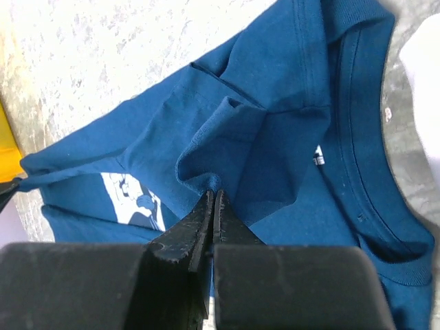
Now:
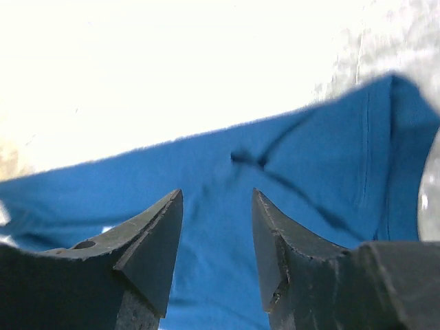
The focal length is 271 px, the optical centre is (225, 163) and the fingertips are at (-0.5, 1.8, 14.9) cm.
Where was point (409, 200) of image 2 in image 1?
[372, 115]
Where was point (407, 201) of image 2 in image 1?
[370, 117]
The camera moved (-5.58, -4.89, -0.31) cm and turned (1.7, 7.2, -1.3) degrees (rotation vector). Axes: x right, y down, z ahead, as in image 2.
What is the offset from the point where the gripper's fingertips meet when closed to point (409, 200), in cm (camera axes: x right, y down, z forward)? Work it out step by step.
Same point in image 1: (372, 115)
Lens distortion: small
Without the rotation = (372, 115) rotated by (-1.7, -7.2, 1.3) degrees = (331, 129)
Shift in x = 331 − 409 = -78 px
Pixels from centre = 331 − 225 = 106 px
Depth = (focal length × move right − pixels from centre × move ahead) / shift = (271 × (-5.58) − 106 × (-0.31)) / (-78) = (-1512.18 − (-32.86)) / (-78) = -1479.32 / (-78) = 19.0 cm
Right of the camera ≈ 13.1 cm
Down from the camera ≈ 2.6 cm
From the fingertips = (right, down, depth) − fingertips = (13.1, 2.6, 19.0) − (-0.5, 1.8, 14.9) = (13.6, 0.8, 4.1) cm
Between the fingers? no
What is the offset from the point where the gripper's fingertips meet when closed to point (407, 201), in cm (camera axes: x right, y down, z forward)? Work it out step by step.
Same point in image 1: (370, 117)
Lens distortion: small
Without the rotation = (370, 117) rotated by (-1.7, -7.2, 1.3) degrees = (329, 130)
Shift in x = 329 − 407 = -78 px
Pixels from centre = 329 − 225 = 104 px
Depth = (focal length × move right − pixels from centre × move ahead) / shift = (271 × (-5.58) − 104 × (-0.31)) / (-78) = (-1512.18 − (-32.24)) / (-78) = -1479.94 / (-78) = 19.0 cm
Right of the camera = (x − centre x) × depth / focal length = (407 − 225) × 19.0 / 271 = 12.8 cm
Down from the camera = (y − centre y) × depth / focal length = (201 − 163) × 19.0 / 271 = 2.7 cm
From the fingertips = (right, down, depth) − fingertips = (12.8, 2.7, 19.0) − (-0.5, 1.8, 14.9) = (13.3, 0.9, 4.1) cm
Between the fingers? no
